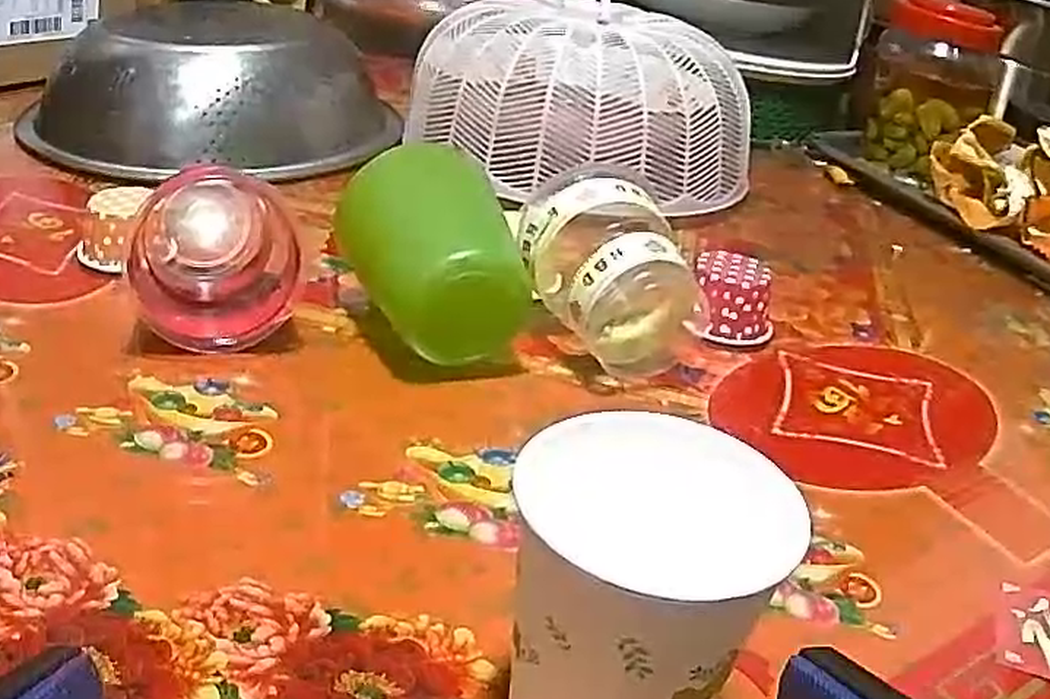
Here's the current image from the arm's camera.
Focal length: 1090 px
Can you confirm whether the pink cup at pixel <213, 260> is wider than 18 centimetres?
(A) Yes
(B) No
B

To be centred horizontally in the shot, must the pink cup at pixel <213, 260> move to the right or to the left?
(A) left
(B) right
B

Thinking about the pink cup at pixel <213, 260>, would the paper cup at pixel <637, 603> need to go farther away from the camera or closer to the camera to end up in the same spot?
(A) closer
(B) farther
B

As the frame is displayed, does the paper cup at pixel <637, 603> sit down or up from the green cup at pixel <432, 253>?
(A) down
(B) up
A

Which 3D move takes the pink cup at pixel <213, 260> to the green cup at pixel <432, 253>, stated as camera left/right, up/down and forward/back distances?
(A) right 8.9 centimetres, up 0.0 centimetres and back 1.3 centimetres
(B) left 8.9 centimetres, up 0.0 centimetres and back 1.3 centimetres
A

